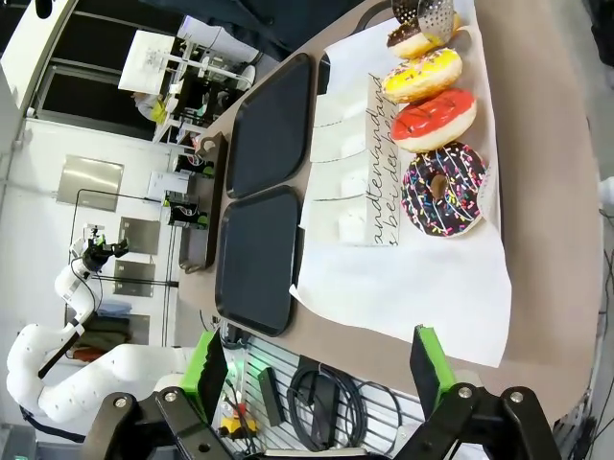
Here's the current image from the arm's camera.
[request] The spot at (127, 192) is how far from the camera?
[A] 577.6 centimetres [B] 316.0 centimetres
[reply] B
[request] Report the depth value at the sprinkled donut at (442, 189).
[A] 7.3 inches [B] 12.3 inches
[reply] B
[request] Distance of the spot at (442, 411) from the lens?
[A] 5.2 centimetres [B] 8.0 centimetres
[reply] B
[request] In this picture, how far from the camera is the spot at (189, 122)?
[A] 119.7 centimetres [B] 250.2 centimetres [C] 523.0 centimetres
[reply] B
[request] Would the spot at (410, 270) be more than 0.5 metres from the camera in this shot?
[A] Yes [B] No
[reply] B
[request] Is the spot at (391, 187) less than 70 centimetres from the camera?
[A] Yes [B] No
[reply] A
